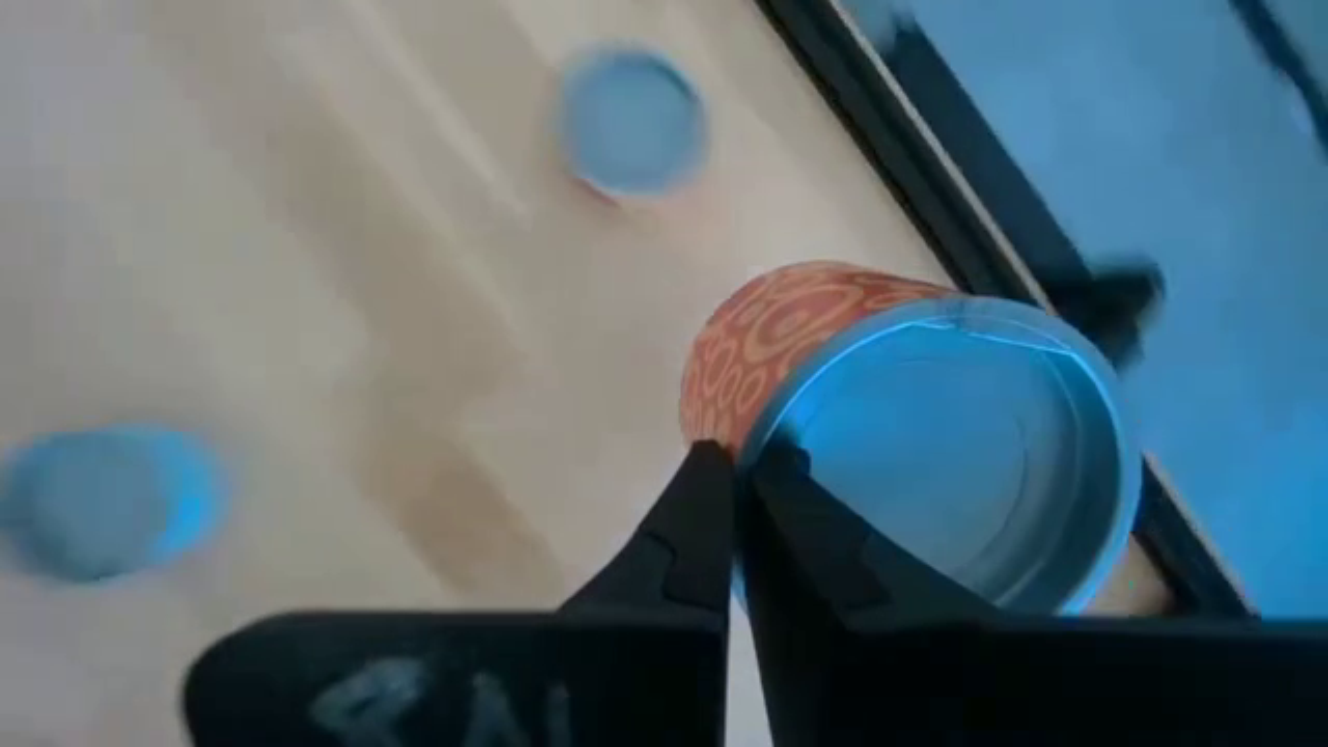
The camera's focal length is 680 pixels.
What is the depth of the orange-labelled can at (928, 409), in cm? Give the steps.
Real span ≈ 8.1 cm
Edge pixels: (722, 303), (1133, 516)
Span in the image = √((1133 - 722)² + (516 - 303)²) = 463 px
Distance from the camera = focal length × real span / span in the image = 680 × 8.1 / 463 = 11.9 cm
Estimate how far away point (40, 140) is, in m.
0.294
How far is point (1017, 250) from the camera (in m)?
0.338
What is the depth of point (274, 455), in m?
0.305
